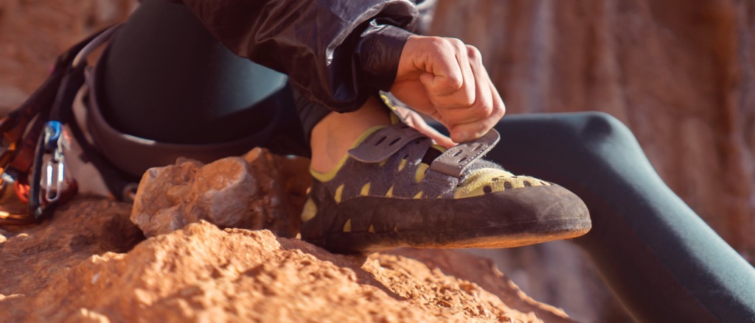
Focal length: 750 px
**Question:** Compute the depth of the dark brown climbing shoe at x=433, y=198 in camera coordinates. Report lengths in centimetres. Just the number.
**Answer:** 63

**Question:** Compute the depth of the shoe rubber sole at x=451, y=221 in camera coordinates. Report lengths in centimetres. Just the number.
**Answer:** 61

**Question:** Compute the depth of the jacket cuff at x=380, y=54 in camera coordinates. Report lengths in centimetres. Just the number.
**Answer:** 65

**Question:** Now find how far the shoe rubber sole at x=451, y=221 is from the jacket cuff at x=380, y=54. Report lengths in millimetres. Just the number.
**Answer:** 159

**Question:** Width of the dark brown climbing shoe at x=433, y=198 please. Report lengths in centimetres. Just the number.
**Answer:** 9

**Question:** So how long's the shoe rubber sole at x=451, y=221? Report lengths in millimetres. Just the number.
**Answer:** 230

